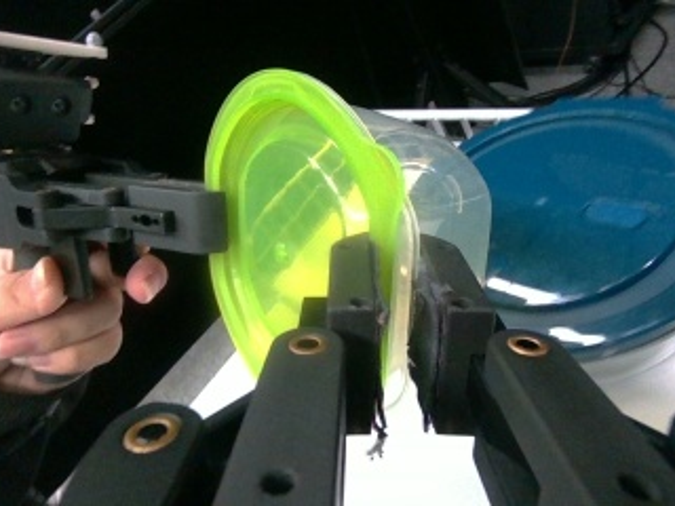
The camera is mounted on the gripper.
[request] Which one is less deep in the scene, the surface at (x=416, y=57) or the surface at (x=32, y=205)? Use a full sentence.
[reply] Of the surface at (x=416, y=57) and the surface at (x=32, y=205), nearest the camera position is the surface at (x=32, y=205).
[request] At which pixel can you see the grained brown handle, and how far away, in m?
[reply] This photo doesn't show any grained brown handle.
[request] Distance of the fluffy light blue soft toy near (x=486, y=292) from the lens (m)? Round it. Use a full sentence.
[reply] There isn't a fluffy light blue soft toy in this view.
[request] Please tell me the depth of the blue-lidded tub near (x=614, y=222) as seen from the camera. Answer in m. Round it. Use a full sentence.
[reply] As far as I can tell, the blue-lidded tub near (x=614, y=222) is 0.19 m from the camera.
